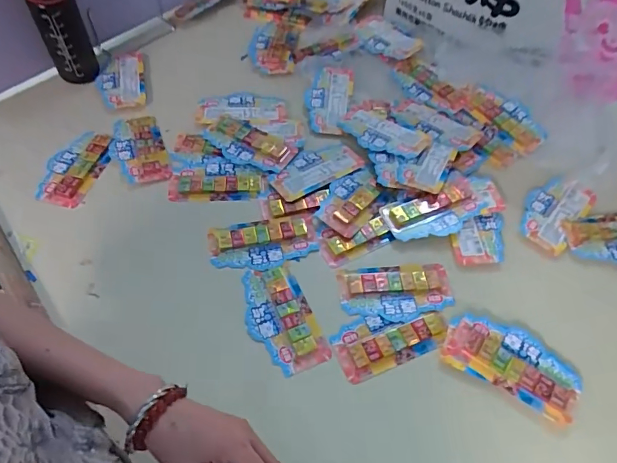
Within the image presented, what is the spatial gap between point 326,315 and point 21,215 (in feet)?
1.443

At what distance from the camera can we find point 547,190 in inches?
25.77

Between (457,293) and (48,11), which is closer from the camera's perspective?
(457,293)

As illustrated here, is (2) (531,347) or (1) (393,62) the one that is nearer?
(2) (531,347)

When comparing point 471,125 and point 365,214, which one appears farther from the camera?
point 471,125

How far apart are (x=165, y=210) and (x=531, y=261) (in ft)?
1.660

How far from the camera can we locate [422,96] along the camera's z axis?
76.1cm

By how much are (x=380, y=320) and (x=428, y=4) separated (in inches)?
22.67

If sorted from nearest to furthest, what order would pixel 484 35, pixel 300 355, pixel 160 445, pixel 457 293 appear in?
pixel 160 445, pixel 300 355, pixel 457 293, pixel 484 35

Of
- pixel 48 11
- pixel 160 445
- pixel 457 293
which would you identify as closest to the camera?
pixel 160 445

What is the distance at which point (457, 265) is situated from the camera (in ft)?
1.908

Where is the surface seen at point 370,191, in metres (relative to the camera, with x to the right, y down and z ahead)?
(0.091, -0.059, 0.641)

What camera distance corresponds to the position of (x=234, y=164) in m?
0.664

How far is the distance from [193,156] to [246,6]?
433 millimetres

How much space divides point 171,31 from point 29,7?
0.968ft

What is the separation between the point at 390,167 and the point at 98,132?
1.531 ft

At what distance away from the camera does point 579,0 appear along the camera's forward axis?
599 millimetres

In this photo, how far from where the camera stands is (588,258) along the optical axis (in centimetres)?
59.2

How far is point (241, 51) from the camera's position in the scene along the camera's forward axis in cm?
80.3

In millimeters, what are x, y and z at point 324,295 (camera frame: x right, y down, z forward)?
(20, 82, 555)

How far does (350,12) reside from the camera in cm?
87.6

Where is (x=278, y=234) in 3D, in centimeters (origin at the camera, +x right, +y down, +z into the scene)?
(-4.1, 0.4, 59.5)

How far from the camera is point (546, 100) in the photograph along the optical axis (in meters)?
0.687
